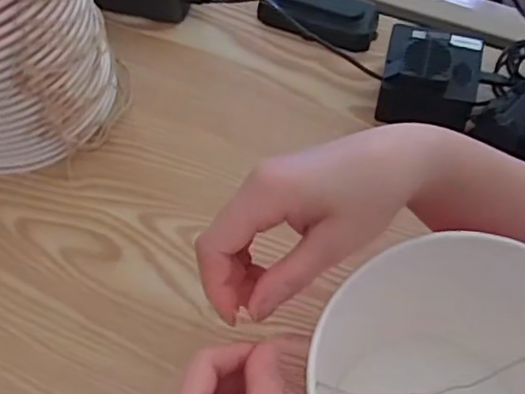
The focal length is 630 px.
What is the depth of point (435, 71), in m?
0.491
